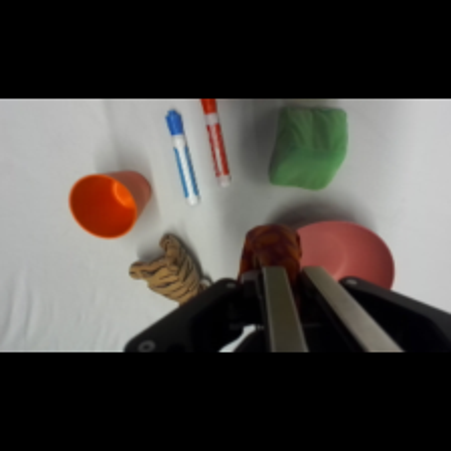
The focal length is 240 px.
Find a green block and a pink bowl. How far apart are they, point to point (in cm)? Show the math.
Green block: at (313, 143), depth ≈ 27.9 cm
Pink bowl: at (345, 250), depth ≈ 36.1 cm
Difference across the image ≈ 15.1 cm
Depth difference = 36.1 − 27.9 = 8.2 cm
Total distance = √(difference across the image² + depth difference²) = √(15.1² + 8.2²) = 17.2 cm
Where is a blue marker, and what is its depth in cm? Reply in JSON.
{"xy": [174, 119], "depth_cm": 30.2}
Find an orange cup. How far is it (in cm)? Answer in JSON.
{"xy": [105, 206], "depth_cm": 32.9}
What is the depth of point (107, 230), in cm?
30.1
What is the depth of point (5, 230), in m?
0.386
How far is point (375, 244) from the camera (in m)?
0.314
